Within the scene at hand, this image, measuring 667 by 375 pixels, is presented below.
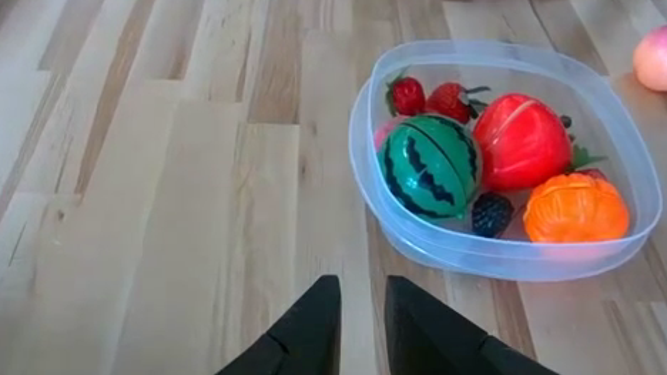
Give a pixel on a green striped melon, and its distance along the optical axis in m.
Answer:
[429, 163], 0.234 m

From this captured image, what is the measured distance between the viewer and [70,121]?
0.325 m

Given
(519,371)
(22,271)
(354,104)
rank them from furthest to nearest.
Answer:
(354,104), (22,271), (519,371)

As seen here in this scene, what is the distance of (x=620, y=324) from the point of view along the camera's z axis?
25.7 centimetres

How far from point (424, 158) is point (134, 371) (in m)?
0.181

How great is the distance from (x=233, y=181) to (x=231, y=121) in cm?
5.5

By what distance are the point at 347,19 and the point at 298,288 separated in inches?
10.56

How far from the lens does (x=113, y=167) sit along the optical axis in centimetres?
30.3

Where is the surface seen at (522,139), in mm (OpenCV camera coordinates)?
(104, -26, 258)

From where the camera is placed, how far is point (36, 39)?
0.378 metres

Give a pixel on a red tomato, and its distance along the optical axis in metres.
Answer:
[523, 140], 0.258 metres

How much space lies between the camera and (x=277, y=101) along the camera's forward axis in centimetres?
35.1

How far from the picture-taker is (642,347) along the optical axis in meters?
0.250

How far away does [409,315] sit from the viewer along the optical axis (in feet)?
0.272

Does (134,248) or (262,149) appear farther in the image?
(262,149)

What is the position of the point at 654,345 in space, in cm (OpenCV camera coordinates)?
(17.9, 8.8, 25.0)

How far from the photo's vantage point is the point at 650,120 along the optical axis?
36.6 centimetres

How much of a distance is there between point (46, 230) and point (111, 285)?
0.059m

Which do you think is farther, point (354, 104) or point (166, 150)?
point (354, 104)
